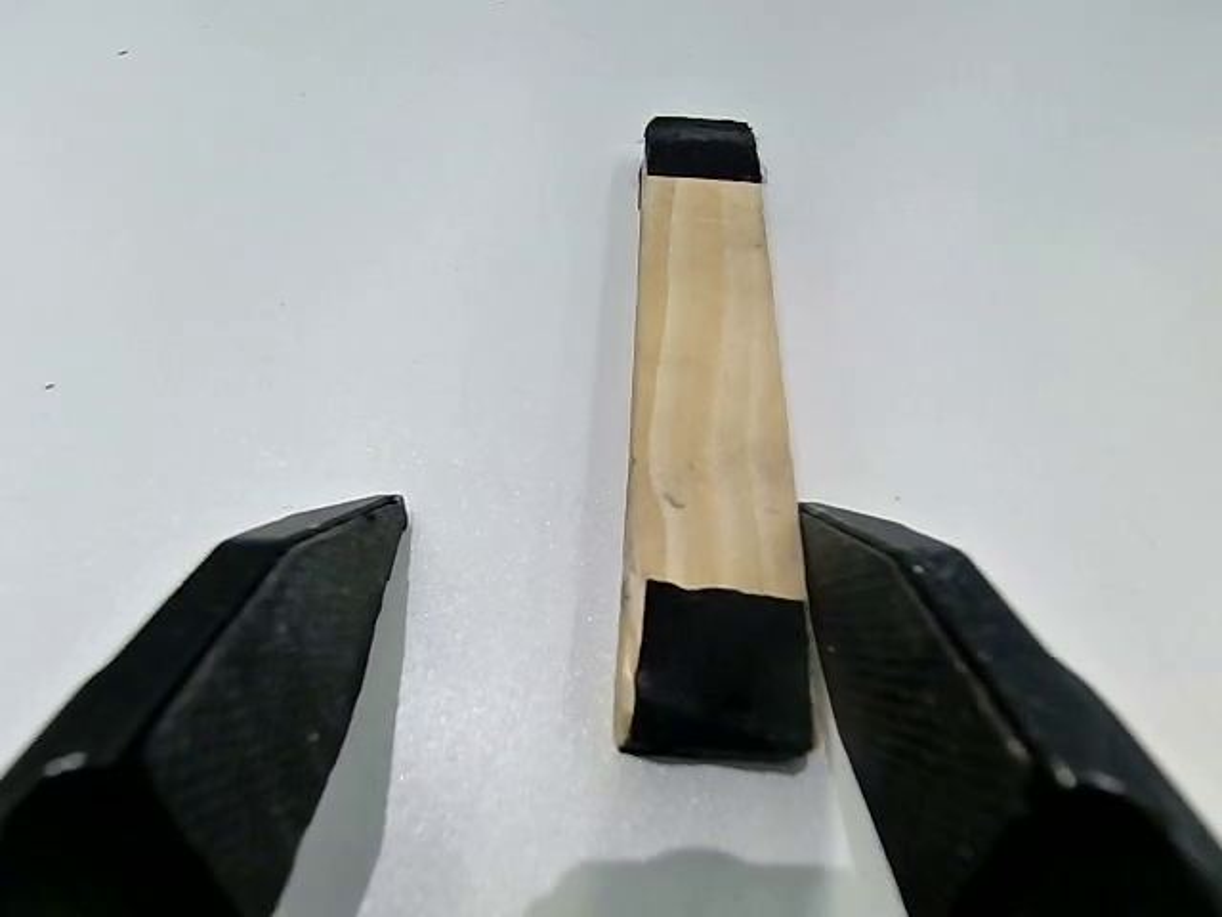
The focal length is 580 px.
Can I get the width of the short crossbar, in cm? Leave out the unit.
2.7
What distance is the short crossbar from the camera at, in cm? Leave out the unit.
9.9
